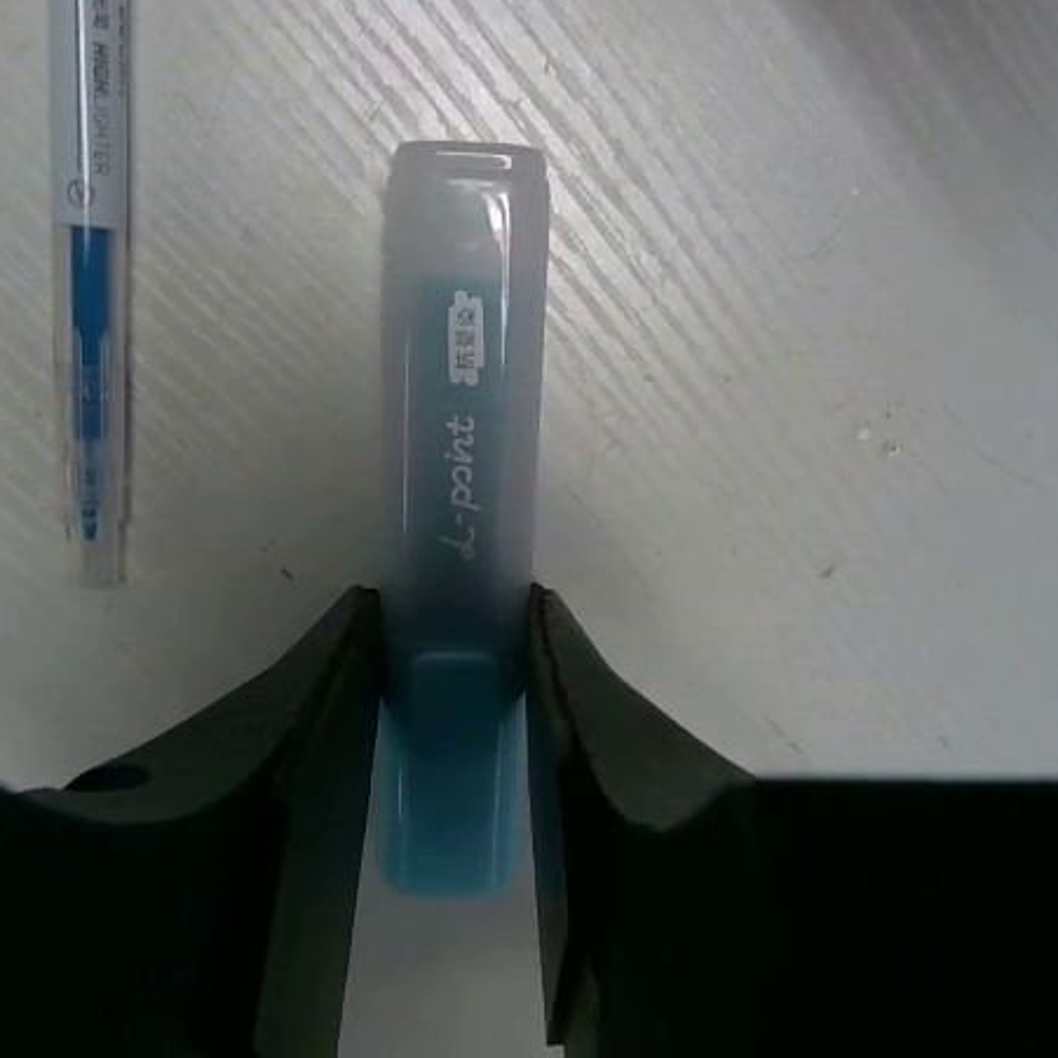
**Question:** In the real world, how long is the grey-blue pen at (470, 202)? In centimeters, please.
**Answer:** Estimated 11.7 cm.

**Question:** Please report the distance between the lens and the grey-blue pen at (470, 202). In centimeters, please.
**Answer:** Somewhere near 13.0 cm.

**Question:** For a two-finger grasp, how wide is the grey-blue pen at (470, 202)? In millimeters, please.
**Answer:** Close to 23 mm.

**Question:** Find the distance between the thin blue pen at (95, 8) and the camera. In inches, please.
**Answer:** About 4.9 in.

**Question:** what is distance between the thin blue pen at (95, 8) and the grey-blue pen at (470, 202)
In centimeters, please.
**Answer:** 5.8 cm or so.

